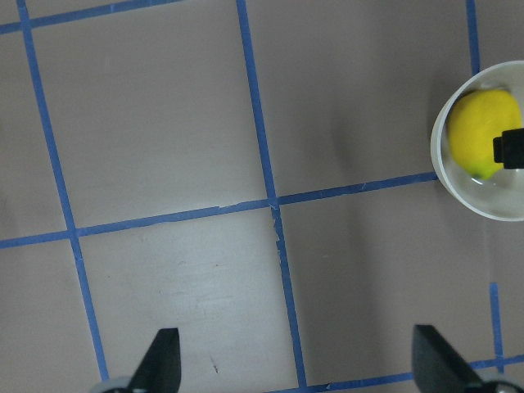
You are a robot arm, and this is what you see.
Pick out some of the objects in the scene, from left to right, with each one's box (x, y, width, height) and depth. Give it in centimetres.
- white bowl: [431, 61, 93, 160], 41.3 cm
- yellow fruit: [447, 90, 75, 90], 37.6 cm

